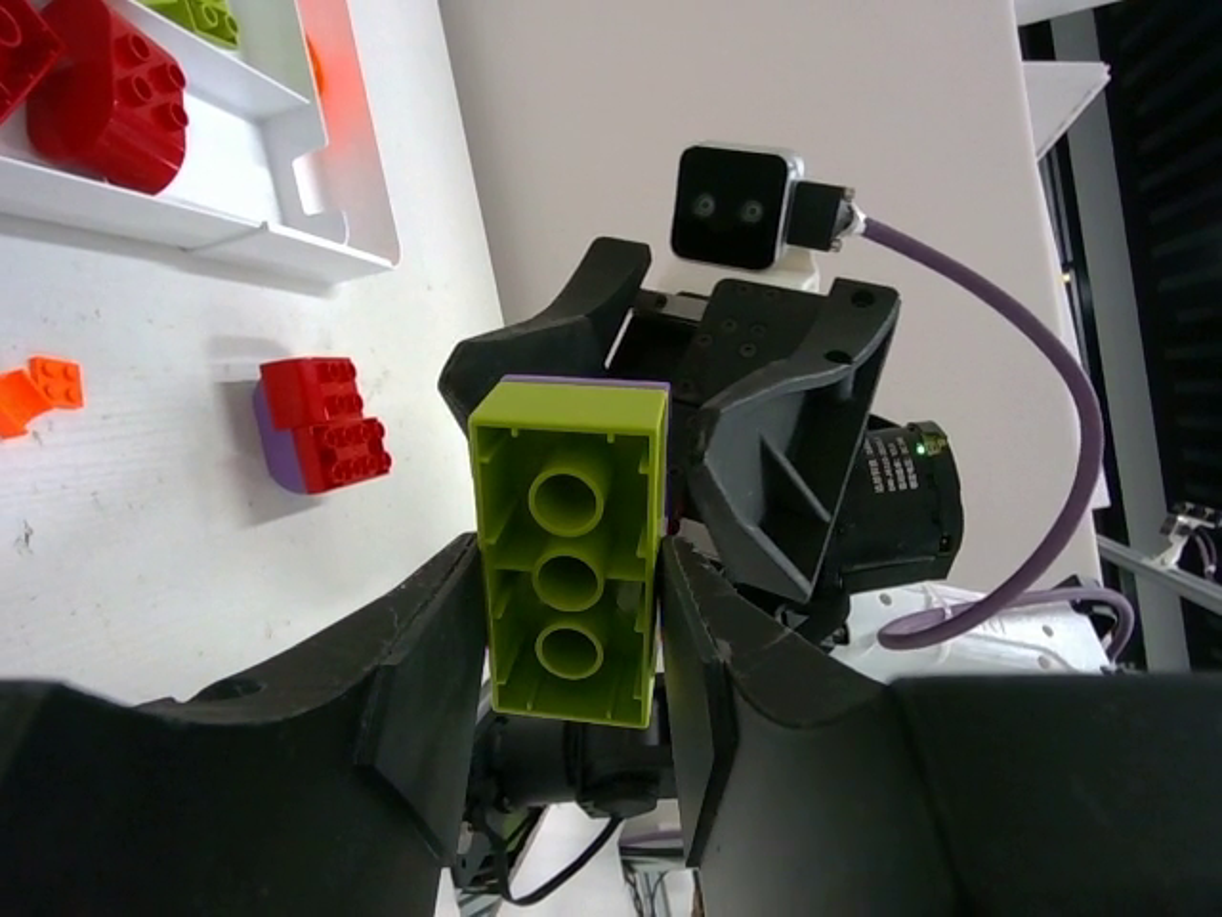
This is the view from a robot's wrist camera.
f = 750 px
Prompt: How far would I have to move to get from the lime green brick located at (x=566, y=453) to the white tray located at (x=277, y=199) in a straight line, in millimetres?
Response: 348 mm

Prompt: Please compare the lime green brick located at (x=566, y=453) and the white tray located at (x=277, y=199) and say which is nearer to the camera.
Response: the lime green brick

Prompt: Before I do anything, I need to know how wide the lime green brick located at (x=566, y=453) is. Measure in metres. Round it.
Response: 0.03 m

